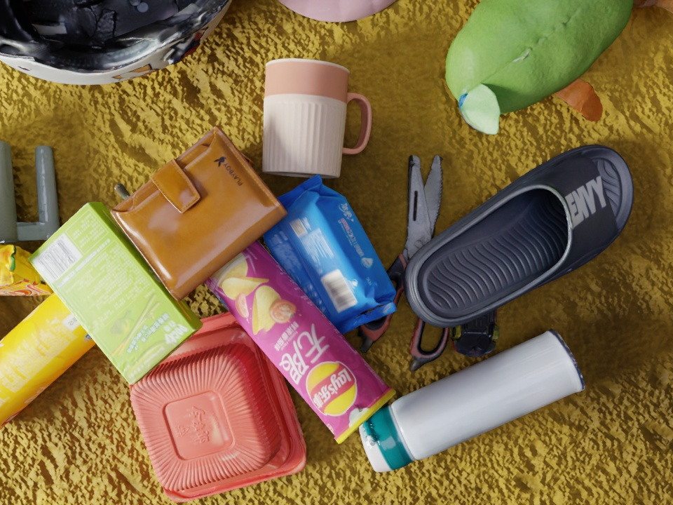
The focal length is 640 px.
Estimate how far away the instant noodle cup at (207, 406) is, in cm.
65.3
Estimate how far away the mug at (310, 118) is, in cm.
64.6
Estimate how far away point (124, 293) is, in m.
0.592
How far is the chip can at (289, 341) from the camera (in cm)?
61.5
